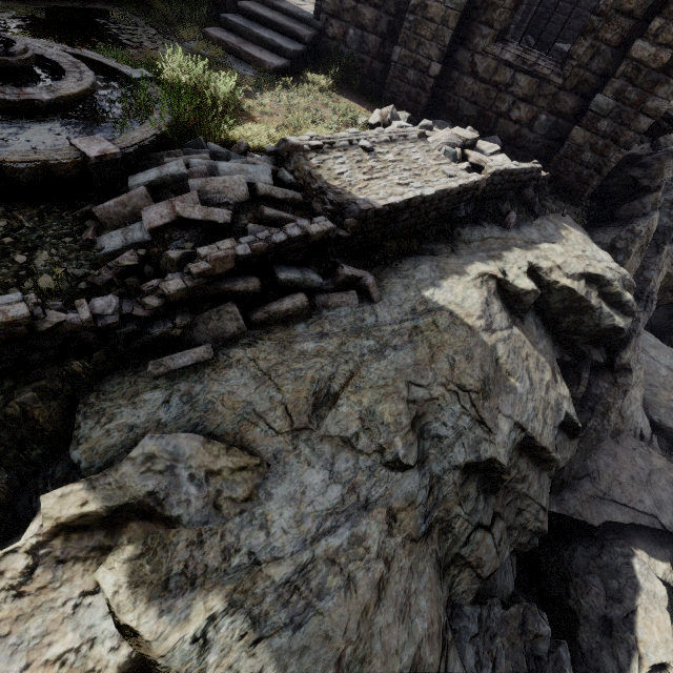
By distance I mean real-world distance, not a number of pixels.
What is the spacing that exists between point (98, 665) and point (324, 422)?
92.8 inches

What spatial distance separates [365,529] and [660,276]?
13.5 m

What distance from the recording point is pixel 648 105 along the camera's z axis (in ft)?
24.1

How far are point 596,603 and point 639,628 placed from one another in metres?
0.88

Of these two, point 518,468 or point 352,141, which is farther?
point 352,141

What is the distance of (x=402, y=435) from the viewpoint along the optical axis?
3.59 m

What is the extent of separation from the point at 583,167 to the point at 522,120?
1978mm

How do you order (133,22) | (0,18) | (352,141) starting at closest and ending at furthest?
1. (352,141)
2. (0,18)
3. (133,22)

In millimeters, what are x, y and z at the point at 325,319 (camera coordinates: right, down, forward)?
(-143, -225, 4355)

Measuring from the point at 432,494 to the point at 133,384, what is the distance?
11.2ft

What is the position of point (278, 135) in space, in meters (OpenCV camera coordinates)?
(-1.15, -3.97, 6.64)

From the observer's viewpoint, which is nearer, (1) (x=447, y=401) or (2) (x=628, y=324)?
(1) (x=447, y=401)

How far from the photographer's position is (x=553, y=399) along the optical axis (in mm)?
5875

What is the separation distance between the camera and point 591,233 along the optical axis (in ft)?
30.7

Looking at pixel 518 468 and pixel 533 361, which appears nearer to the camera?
pixel 518 468

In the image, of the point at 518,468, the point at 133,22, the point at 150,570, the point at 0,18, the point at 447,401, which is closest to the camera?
the point at 150,570

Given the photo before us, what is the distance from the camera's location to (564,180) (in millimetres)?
8852

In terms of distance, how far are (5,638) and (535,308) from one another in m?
8.52

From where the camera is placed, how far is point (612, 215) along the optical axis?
31.6ft

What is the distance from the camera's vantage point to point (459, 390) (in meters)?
4.28

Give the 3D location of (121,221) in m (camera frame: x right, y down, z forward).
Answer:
(-2.64, -1.41, 4.13)

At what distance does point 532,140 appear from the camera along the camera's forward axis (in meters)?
8.95

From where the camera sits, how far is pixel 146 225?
4039 mm
